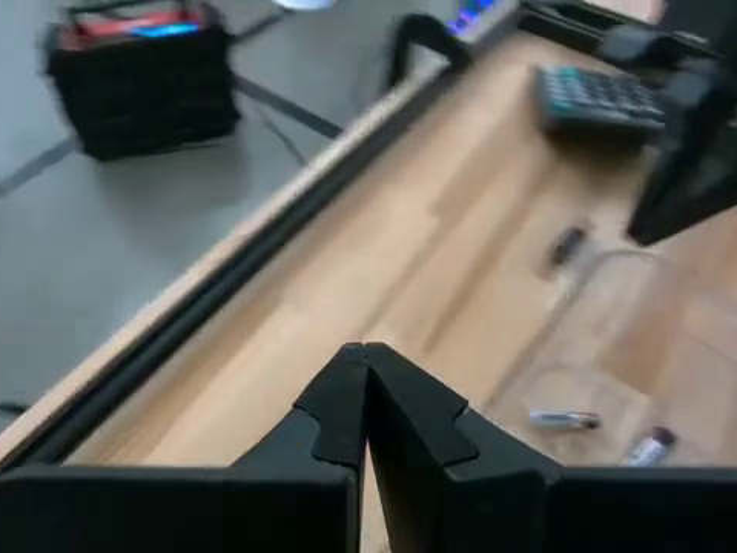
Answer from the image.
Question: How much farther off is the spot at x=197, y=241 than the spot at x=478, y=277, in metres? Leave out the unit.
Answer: 1.165

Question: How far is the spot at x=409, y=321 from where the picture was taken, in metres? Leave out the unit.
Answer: 0.375

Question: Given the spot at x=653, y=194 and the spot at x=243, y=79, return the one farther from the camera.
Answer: spot at x=243, y=79

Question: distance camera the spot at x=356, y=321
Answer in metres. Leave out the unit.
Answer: 0.371

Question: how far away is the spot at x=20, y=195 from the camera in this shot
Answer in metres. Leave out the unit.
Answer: 1.626

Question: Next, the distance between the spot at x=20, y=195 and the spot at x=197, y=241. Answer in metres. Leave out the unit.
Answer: 0.683

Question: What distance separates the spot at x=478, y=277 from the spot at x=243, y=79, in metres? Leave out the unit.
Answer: 1.988

